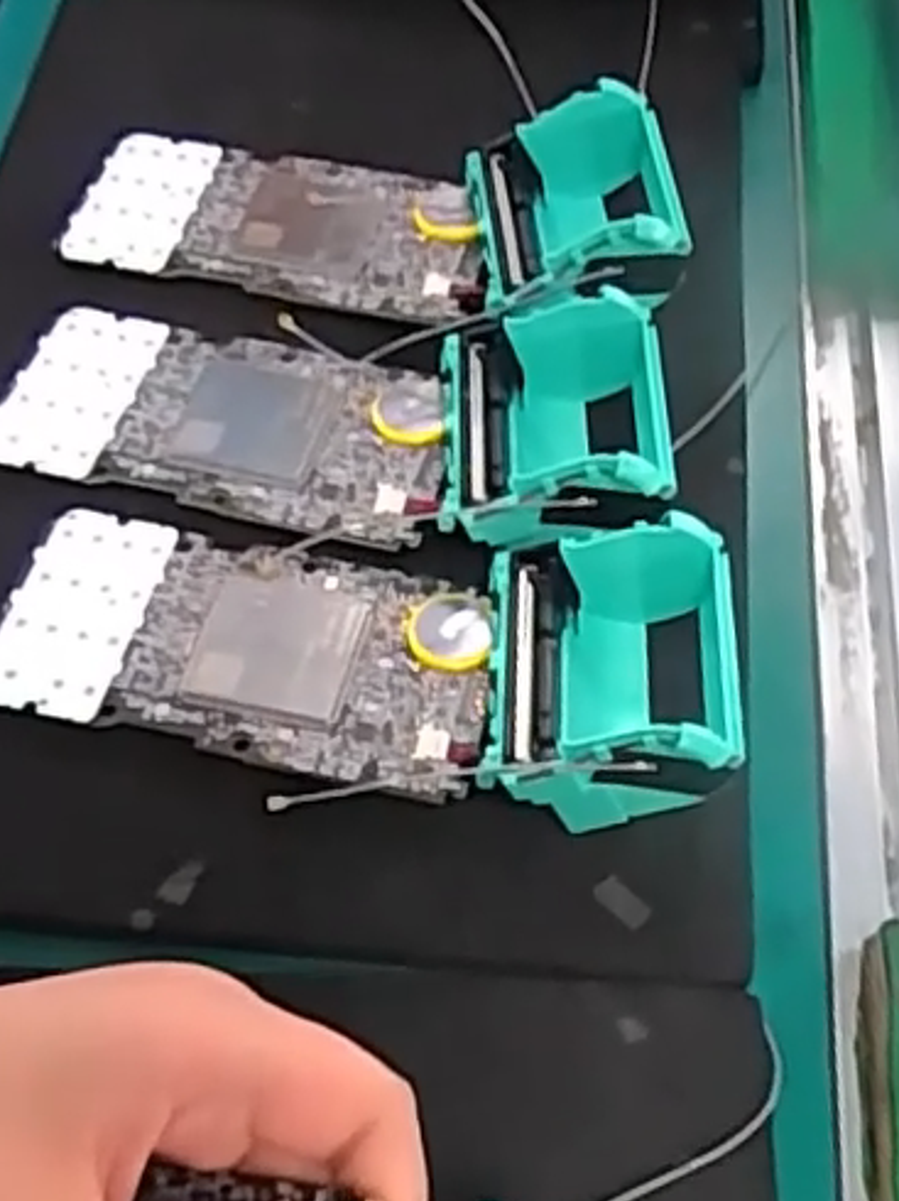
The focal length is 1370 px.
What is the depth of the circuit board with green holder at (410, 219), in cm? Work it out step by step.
Opposite edges: (58, 239), (680, 192)
True span ≈ 19.4 cm
Span in the image = √((680 - 58)² + (239 - 192)²) = 624 px
Distance = focal length · true span / span in the image = 1370 · 19.4 / 624 = 42.6 cm
